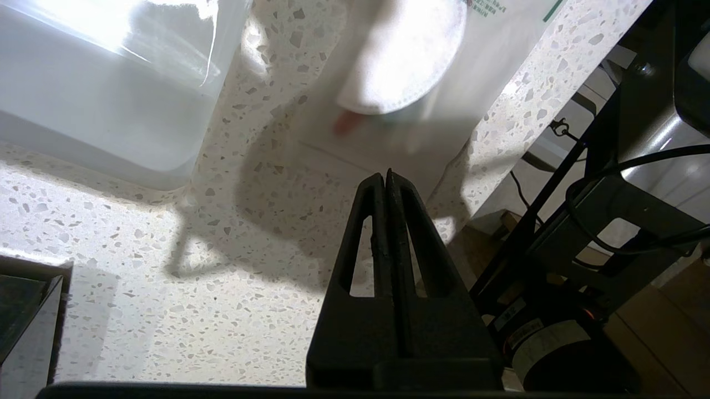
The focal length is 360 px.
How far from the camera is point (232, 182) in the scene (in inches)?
6.15

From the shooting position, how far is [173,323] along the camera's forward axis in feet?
0.657

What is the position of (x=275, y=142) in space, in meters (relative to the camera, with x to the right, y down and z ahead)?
(-0.032, -0.024, 0.148)

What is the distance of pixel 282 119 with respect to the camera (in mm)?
143

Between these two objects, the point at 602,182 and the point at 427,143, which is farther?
the point at 602,182

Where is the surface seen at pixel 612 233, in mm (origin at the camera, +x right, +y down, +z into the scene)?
(225, 28, 312)

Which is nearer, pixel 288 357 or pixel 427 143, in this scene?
pixel 427 143

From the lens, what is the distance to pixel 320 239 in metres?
0.180

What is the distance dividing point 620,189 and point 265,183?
270mm

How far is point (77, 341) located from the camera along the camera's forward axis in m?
0.199

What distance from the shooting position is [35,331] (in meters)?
0.153

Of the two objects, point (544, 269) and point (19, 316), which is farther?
point (544, 269)

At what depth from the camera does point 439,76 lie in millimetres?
135

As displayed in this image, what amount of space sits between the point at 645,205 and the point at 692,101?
8.3 cm

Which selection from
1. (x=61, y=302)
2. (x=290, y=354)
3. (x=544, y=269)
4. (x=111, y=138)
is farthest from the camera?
(x=544, y=269)

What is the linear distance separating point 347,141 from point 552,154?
87.1 cm

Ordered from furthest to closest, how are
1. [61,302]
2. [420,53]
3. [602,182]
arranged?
[602,182] > [61,302] > [420,53]

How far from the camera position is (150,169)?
0.156 meters

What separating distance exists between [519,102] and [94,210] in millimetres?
188

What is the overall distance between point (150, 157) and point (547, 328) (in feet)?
1.074

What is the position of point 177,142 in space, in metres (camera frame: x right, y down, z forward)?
(-0.077, -0.026, 0.156)

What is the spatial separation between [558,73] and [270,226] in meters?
0.141

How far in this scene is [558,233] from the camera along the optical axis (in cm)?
29.9
